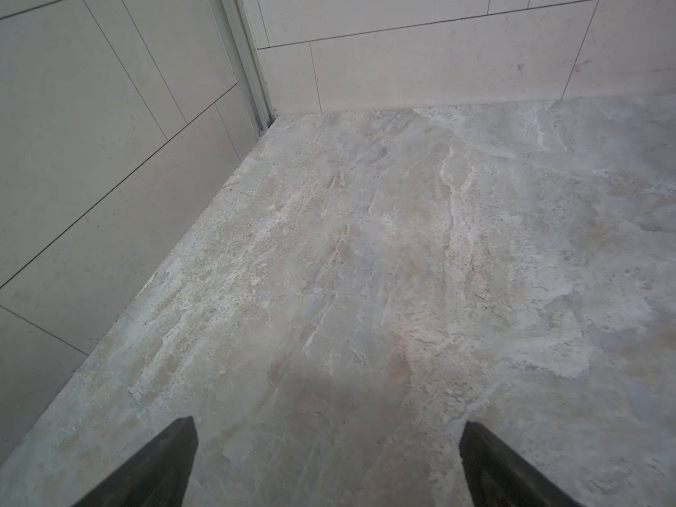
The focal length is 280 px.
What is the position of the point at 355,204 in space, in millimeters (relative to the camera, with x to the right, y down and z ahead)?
(15, -41, 260)

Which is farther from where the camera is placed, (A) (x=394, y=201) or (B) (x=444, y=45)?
(B) (x=444, y=45)

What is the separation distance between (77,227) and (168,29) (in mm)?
215

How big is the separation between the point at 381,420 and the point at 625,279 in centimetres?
16.5

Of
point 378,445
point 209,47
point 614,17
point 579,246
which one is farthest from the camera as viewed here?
point 209,47

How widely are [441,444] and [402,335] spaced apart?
0.183 feet

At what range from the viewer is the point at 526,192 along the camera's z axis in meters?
0.231

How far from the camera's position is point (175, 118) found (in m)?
0.313

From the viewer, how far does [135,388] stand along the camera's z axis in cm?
18.1

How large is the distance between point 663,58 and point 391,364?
386 mm

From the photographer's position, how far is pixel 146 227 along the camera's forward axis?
0.941 ft

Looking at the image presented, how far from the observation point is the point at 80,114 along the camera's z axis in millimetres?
234

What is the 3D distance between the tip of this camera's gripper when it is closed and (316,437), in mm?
65

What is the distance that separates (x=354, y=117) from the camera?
37.8 cm

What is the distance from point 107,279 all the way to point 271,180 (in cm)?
17.9

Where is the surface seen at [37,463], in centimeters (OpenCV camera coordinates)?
(-17.8, 11.6, 16.0)

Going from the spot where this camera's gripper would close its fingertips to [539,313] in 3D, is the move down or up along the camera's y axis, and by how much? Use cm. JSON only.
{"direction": "up", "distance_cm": 2.1}

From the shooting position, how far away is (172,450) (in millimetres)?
73

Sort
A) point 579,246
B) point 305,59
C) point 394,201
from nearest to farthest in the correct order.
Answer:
point 579,246
point 394,201
point 305,59

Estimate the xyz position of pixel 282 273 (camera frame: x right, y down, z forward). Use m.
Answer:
(-0.044, 0.015, 0.222)

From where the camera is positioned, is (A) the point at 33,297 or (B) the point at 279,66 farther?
(B) the point at 279,66

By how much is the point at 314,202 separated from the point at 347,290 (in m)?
0.104

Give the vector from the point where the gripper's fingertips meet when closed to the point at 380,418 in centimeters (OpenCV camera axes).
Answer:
(2.5, 2.7, 5.4)

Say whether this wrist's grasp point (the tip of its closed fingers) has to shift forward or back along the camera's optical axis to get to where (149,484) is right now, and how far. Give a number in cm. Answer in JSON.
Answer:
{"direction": "back", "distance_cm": 3.0}

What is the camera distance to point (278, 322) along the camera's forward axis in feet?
0.637

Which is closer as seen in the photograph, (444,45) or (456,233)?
(456,233)

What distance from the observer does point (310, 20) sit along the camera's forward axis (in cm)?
35.2
